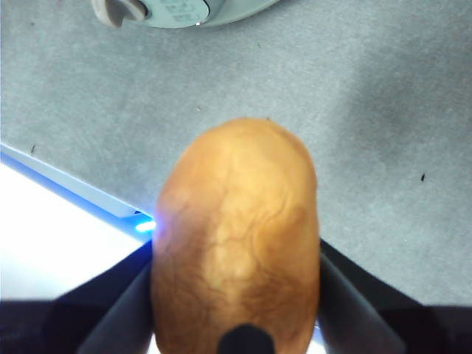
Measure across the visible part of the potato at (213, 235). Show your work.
True size ≈ 4.9 cm
Endpoints: (154, 235), (318, 235)
Size in pixels = 318 - 154 = 164 px
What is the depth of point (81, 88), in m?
0.312
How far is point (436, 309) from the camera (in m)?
0.060
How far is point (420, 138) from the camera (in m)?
0.255
